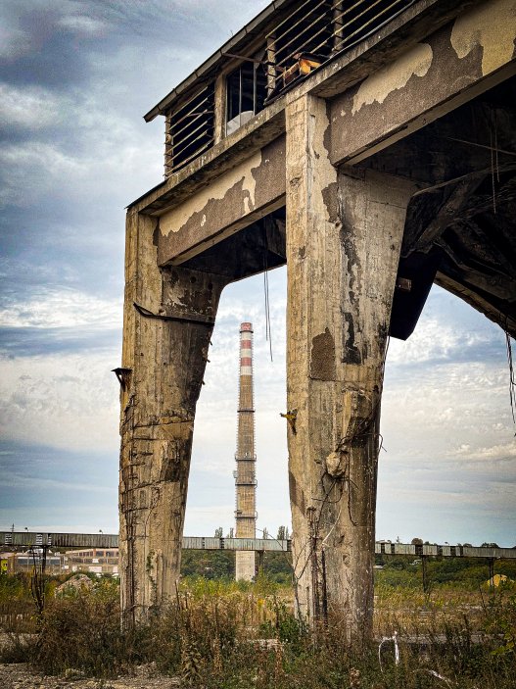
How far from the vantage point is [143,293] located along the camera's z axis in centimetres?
1415

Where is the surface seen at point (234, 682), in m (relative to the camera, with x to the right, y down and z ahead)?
(-0.24, 3.47, 8.74)

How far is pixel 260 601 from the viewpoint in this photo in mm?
15008

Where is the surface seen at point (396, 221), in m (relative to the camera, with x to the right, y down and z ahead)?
(1.74, -1.54, 10.74)

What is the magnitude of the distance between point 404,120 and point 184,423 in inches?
263

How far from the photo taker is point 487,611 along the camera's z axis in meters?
8.67

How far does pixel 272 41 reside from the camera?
12.1 meters

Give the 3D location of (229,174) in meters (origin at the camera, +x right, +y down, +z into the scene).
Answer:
(-0.42, -2.53, 12.73)

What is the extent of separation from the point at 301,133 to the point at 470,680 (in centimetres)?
644

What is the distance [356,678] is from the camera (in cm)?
749

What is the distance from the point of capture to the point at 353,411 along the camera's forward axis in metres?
9.84

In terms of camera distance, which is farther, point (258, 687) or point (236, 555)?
point (236, 555)

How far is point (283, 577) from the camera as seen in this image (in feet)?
97.3

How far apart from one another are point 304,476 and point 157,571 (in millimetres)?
4693

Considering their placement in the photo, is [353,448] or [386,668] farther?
[353,448]

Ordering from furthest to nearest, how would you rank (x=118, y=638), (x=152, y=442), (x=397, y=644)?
1. (x=152, y=442)
2. (x=118, y=638)
3. (x=397, y=644)

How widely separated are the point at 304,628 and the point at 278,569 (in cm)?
2848

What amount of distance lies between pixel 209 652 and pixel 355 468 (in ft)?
9.24

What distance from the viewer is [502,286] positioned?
48.8 ft

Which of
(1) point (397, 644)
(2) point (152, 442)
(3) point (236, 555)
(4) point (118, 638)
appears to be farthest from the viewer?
(3) point (236, 555)

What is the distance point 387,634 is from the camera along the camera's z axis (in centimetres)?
1152

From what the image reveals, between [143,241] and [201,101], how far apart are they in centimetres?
255
